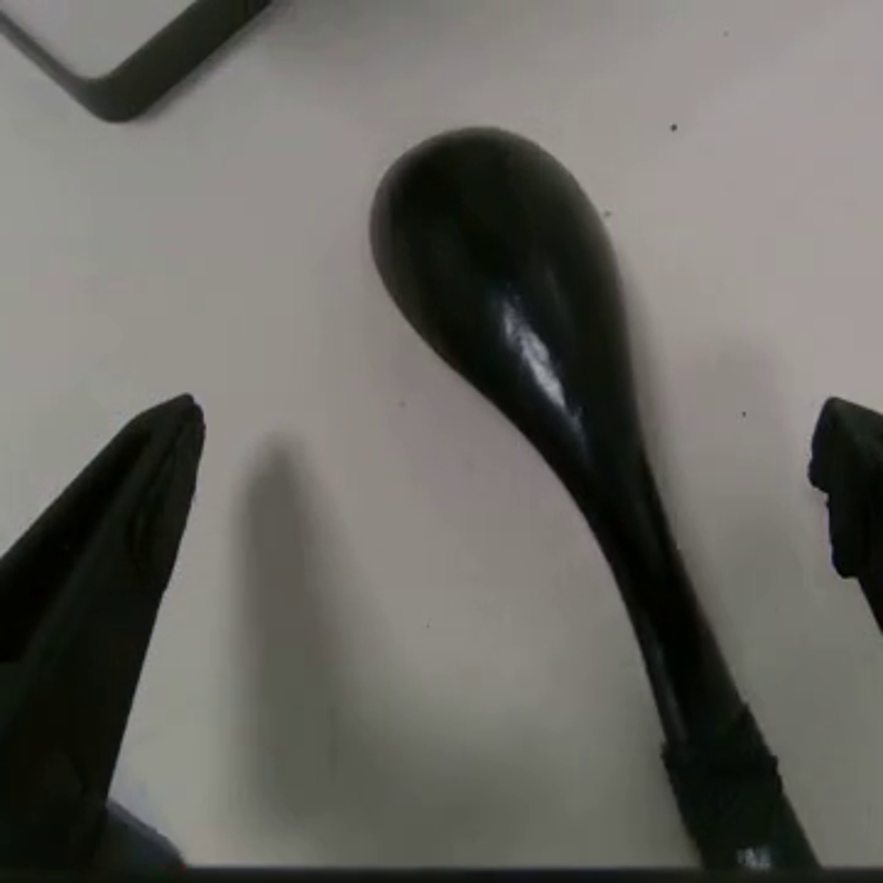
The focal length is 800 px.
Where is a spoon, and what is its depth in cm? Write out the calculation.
Location: (521, 293)
Edge pixels: (429, 138), (781, 779)
Size in the image = sqrt((781 - 429)**2 + (779 - 138)**2) = 731 px
True size ~ 12.3 cm
Depth = focal length * true size / size in the image = 800 * 12.3 / 731 = 13.5 cm
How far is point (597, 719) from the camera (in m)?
0.139
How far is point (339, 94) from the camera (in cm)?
16.6
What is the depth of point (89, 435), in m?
0.152
